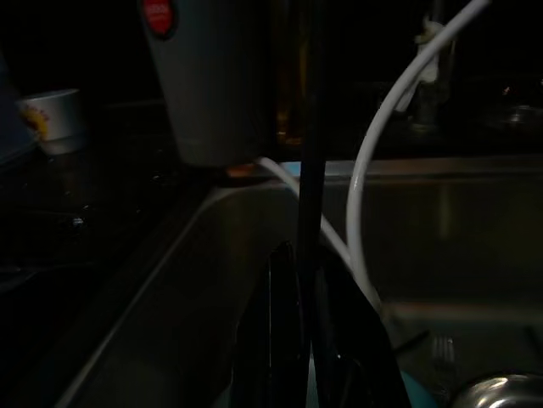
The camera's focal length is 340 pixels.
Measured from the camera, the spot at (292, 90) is 17 inches away.
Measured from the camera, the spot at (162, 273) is 12 inches away.
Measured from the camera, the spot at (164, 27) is 13 inches away.
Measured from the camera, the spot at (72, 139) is 20 inches away.
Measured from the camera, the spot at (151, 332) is 11 inches away.
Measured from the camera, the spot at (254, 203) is 16 inches away.
